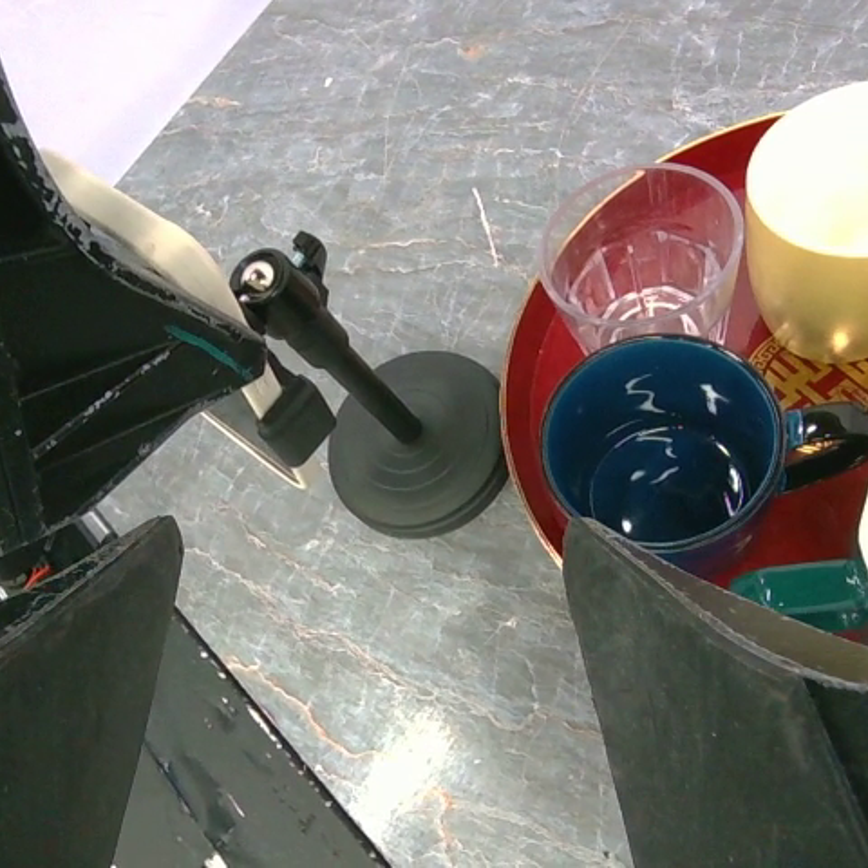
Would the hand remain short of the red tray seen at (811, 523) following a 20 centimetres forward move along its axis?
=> no
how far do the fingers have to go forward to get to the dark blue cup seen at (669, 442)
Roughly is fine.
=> roughly 13 centimetres
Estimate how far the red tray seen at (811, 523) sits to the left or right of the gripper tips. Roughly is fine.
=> 19 centimetres to the right
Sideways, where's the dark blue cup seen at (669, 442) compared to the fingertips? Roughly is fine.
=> 14 centimetres to the right
